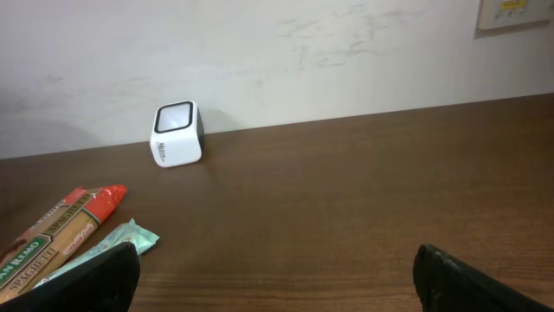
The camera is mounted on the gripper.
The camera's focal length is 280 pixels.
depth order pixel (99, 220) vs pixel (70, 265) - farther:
pixel (99, 220)
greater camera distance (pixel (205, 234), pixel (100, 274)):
pixel (205, 234)
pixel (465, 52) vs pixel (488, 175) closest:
pixel (488, 175)
